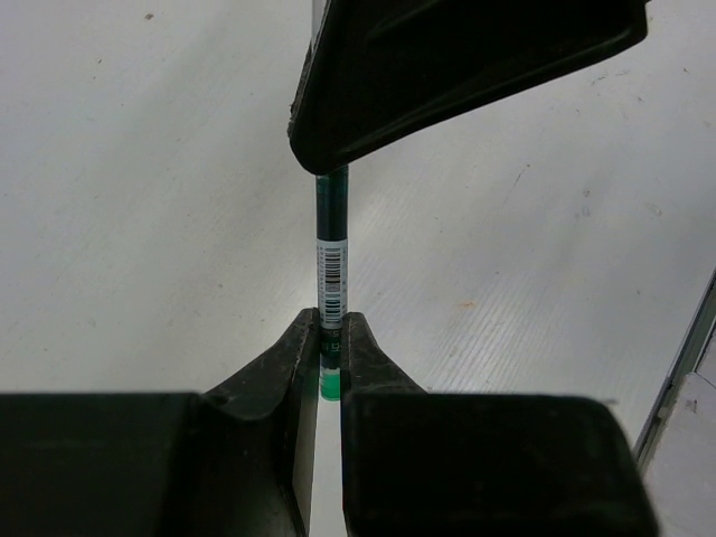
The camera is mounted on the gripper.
Of the pair the surface at (359, 143) and the surface at (484, 213), the one farther out is the surface at (484, 213).
Out of the surface at (630, 462) and the surface at (203, 215), the one further from the camera is the surface at (203, 215).
Relative to the camera, the surface at (60, 149) sits at a depth of 328 mm.
